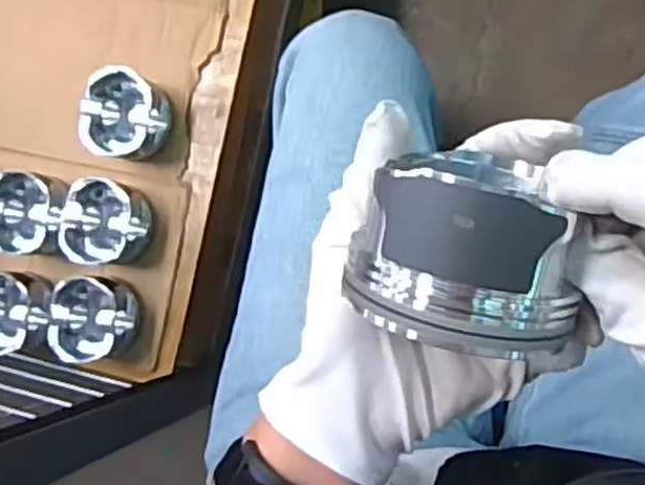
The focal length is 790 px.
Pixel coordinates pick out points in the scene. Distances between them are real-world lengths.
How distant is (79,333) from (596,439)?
1.781 feet

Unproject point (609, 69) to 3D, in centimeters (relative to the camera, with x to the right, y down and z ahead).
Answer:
(36.6, -22.0, 99.2)

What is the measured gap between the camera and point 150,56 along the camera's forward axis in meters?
0.848

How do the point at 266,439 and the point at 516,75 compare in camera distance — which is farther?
the point at 516,75

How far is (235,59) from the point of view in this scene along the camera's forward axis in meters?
0.811

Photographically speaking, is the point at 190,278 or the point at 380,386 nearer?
the point at 380,386

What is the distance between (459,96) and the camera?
1.038 metres

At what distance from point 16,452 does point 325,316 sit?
12.59 inches

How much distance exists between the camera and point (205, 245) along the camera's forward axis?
83.0 cm

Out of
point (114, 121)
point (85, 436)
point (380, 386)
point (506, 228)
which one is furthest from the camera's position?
point (114, 121)

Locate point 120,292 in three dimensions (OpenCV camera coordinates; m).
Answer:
(-0.204, 0.051, 0.807)

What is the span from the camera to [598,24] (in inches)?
39.25

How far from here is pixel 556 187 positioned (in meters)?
0.256

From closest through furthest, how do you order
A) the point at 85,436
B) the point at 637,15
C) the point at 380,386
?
the point at 380,386 → the point at 85,436 → the point at 637,15

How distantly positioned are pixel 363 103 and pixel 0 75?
0.561 m

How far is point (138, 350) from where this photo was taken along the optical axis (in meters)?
0.822

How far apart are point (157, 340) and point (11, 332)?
15.1 cm

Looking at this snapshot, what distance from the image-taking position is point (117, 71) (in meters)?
0.805

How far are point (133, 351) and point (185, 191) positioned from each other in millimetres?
173

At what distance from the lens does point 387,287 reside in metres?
0.266

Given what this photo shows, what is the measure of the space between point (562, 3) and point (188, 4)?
48.5 cm

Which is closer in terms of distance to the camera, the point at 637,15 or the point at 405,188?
the point at 405,188

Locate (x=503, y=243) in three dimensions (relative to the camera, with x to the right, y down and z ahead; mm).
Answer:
(57, 0, 243)
